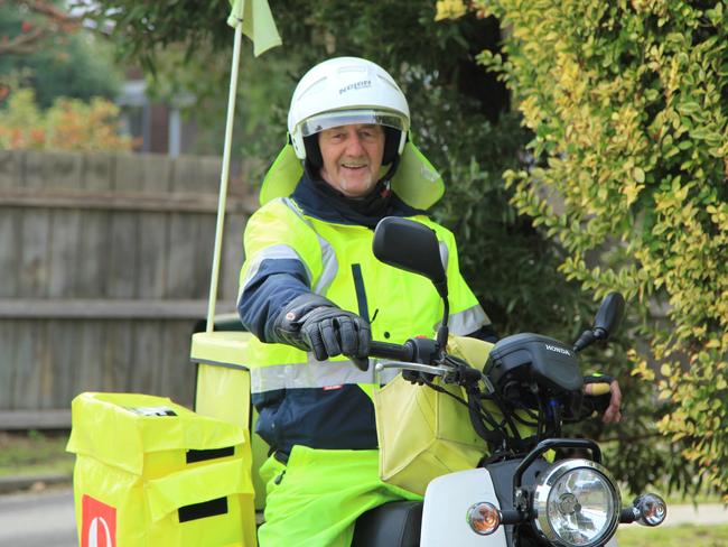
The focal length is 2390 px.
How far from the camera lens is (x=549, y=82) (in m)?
9.27

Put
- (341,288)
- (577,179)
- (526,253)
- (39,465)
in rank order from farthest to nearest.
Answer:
(39,465) > (526,253) > (577,179) > (341,288)

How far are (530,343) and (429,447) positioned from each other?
397mm

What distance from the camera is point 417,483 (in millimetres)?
5797

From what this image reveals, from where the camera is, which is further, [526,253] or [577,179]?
[526,253]

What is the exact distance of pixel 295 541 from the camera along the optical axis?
240 inches

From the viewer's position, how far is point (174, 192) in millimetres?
22203

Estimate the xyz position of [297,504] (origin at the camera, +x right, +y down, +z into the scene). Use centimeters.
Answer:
(-17, 60, 621)

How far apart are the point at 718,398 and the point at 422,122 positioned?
4.30 meters

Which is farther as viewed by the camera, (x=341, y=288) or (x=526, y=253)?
(x=526, y=253)

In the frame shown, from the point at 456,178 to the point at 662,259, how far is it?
3188 millimetres

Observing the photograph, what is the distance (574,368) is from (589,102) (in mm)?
3268

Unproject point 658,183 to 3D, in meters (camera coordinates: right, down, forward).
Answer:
(1.06, -0.32, 8.59)

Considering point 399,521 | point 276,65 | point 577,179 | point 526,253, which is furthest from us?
point 276,65

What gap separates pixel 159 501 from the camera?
6.43 metres

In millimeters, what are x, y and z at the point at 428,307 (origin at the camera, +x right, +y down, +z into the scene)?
(184, 98, 6855)

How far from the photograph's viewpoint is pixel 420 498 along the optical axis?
5961 mm

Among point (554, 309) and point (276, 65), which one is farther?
point (276, 65)

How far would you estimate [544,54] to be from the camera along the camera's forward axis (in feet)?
30.2

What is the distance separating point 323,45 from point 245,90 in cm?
1270

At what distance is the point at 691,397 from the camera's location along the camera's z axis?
27.4ft

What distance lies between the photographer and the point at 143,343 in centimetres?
2186

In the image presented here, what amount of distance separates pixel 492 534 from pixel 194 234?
56.1 feet
